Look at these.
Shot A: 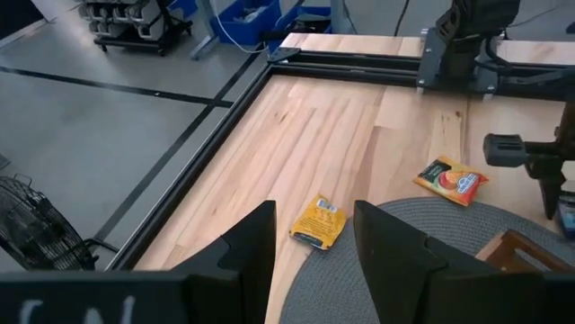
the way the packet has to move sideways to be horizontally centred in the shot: left.
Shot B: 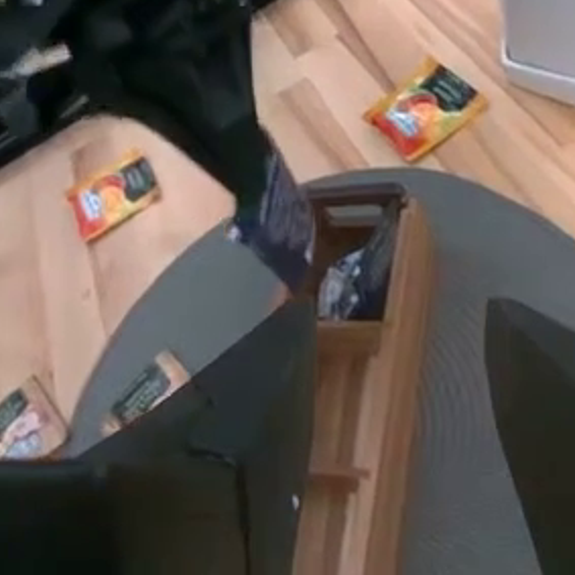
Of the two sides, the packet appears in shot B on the right.
